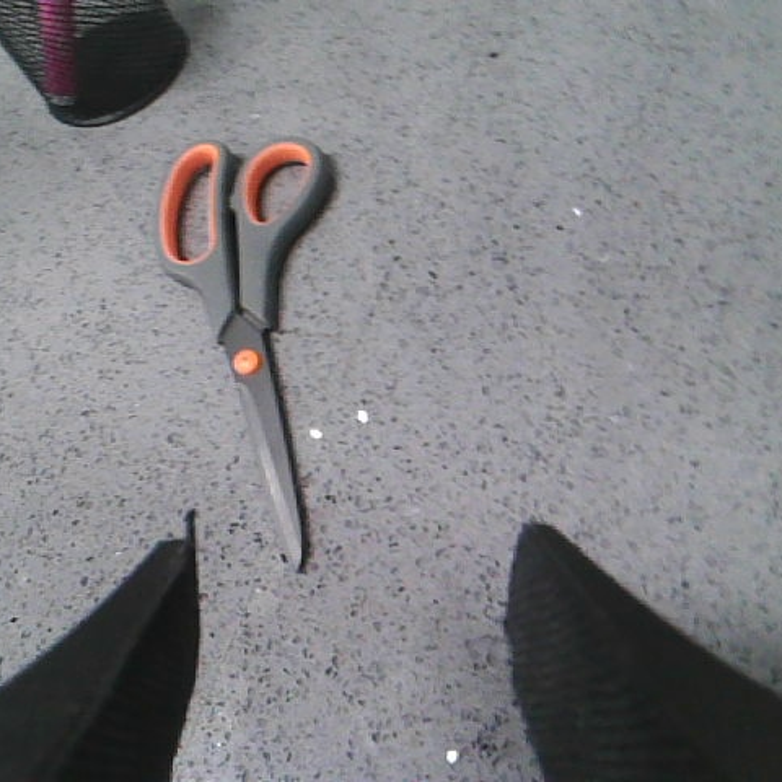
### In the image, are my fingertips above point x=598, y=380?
no

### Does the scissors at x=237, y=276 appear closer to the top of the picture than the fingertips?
yes

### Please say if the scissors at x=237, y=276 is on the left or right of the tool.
left

